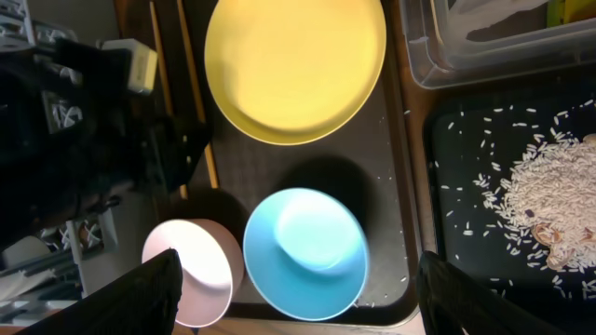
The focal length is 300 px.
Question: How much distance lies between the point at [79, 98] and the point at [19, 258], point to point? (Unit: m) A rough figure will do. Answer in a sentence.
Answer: The point at [19, 258] lies at a distance from the point at [79, 98] of about 0.33 m.

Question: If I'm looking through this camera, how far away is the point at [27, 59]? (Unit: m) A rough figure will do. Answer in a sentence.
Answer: The point at [27, 59] sits 0.18 m from the camera.

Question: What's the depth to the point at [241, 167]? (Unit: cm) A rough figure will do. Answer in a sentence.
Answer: The point at [241, 167] sits 34 cm from the camera.

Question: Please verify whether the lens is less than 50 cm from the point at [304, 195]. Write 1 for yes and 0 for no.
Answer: 1

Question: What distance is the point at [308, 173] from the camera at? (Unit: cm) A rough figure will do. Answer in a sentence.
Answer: The point at [308, 173] lies at roughly 31 cm from the camera.

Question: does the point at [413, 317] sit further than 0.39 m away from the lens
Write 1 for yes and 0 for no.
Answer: 0

